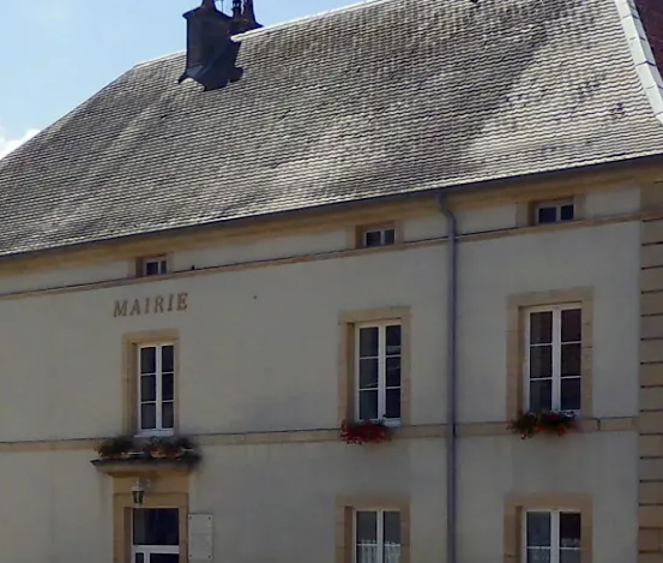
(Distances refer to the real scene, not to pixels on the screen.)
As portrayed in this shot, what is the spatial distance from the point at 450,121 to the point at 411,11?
429 cm

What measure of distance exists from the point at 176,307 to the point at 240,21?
24.6ft

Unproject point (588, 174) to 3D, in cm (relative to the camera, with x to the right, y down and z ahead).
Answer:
(321, -134, 2294)

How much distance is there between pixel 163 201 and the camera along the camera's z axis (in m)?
29.4

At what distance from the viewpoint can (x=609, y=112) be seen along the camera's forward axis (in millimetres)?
23953

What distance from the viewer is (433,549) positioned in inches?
971

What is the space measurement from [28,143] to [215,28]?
482 cm

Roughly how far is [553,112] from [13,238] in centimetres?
1108

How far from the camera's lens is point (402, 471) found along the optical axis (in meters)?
25.2

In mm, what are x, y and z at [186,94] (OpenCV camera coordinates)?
(-2595, -3346, 32626)

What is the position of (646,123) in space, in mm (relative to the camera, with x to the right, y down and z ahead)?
(3974, -1996, 23149)

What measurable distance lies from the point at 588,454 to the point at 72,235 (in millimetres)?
10773

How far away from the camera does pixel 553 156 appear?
77.5ft

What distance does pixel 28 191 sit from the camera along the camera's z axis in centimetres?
3334

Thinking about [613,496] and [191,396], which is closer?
[613,496]

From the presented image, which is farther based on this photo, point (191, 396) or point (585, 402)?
point (191, 396)

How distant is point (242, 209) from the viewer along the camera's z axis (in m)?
27.3

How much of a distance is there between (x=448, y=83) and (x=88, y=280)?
7.00 metres

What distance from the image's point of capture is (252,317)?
89.3 feet

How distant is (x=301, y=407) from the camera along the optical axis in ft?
86.8

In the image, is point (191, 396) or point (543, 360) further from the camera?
point (191, 396)
